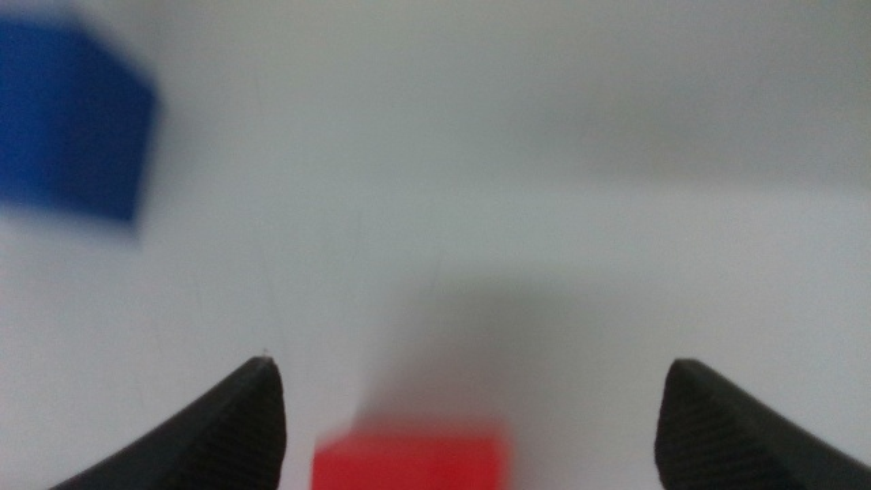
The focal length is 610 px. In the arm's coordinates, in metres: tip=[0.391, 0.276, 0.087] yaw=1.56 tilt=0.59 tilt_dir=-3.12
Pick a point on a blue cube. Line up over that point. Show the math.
Blue cube: at (68, 129)
Going straight down, the gripper lands at: (460, 408)
Offset right in the image ~ -0.107 m
Offset up in the image ~ 0.074 m
Image right, in the arm's axes = (cos(yaw), sin(yaw)) = (cos(1.56), sin(1.56)) = (0.011, 1.000)
Image up, in the arm's axes = (-sin(yaw), cos(yaw)) = (-1.000, 0.011)
Move = offset right * image right + offset up * image up = -0.107 * (0.011, 1.000) + 0.074 * (-1.000, 0.011) = (-0.075, -0.106) m
New position = tip + move = (0.391, 0.276) + (-0.075, -0.106) = (0.316, 0.170) m
Distance to move = sqrt((-0.075)**2 + (-0.106)**2) = 0.130 m
Lined up already (within 0.02 m)? 0.130 >= 0.02, so no
